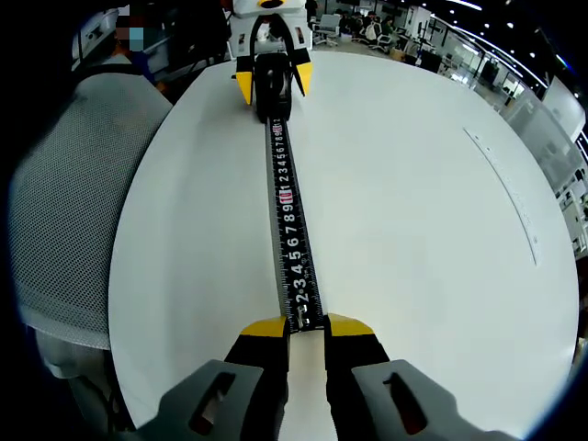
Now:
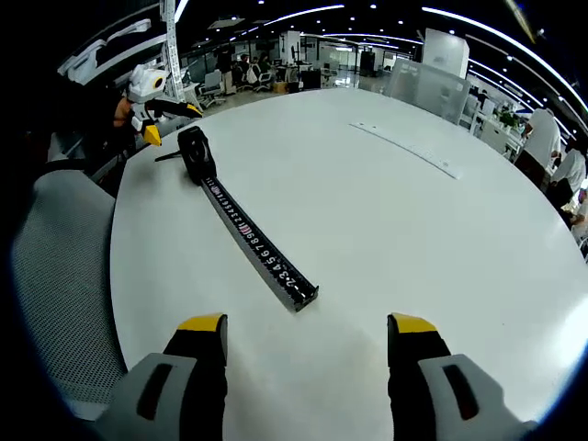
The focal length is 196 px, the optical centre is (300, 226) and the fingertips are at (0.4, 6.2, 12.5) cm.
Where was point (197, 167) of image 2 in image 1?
[268, 102]
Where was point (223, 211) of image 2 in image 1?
[272, 163]
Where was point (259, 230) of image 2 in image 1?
[301, 206]
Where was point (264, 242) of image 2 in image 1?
[299, 225]
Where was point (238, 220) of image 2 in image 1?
[283, 180]
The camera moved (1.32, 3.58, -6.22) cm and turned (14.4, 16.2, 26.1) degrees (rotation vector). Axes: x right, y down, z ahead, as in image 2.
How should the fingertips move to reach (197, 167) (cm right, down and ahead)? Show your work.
In image 1: (268, 102)
Lens distortion: too large to triangulate
Depth by eye ≈ 26.6 cm
Right of the camera ≈ -16.3 cm
Down from the camera ≈ -9.2 cm
From the fingertips = (right, down, depth) − fingertips = (-16.3, -9.2, 26.6) − (0.4, 6.2, 12.5) = (-16.7, -15.4, 14.1) cm
Between the fingers? no
